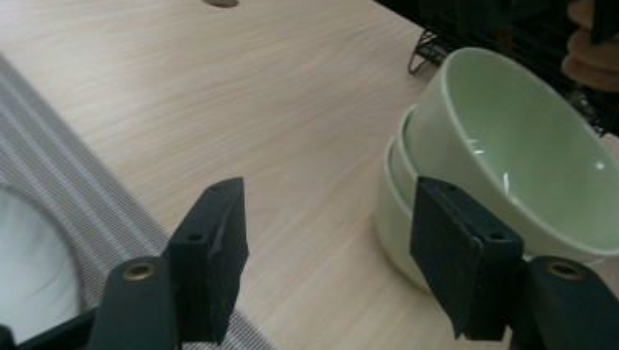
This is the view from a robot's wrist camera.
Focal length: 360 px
[request] Depth reading at the spot at pixel [330, 334] (inches)? Use a full sentence.
[reply] By my estimate, the spot at pixel [330, 334] is 7.7 in from the camera.
[request] What's farther from the viewpoint: the spot at pixel [508, 13] or the spot at pixel [499, 299]? Use a full sentence.
[reply] Of the spot at pixel [508, 13] and the spot at pixel [499, 299], the camera is farther from the spot at pixel [508, 13].
[request] How much distance lies between the spot at pixel [508, 13] and the spot at pixel [606, 15], point to point (inches)? Use a full sentence.
[reply] The 3D distance between the spot at pixel [508, 13] and the spot at pixel [606, 15] comes to 2.2 in.
[request] Please tell me the depth of the spot at pixel [17, 153] as seen from the camera. In inches, please. Use a full sentence.
[reply] The distance between the lens and the spot at pixel [17, 153] is 8.6 in.
[request] How far is the spot at pixel [606, 15] from me, looking through this camera (inches)? Use a full sentence.
[reply] The distance between the lens and the spot at pixel [606, 15] is 7.2 in.
[request] How much is the distance from the spot at pixel [499, 299] to the spot at pixel [467, 344] (inches)? Use a full sentence.
[reply] The spot at pixel [467, 344] lies at a distance from the spot at pixel [499, 299] of about 6.8 in.
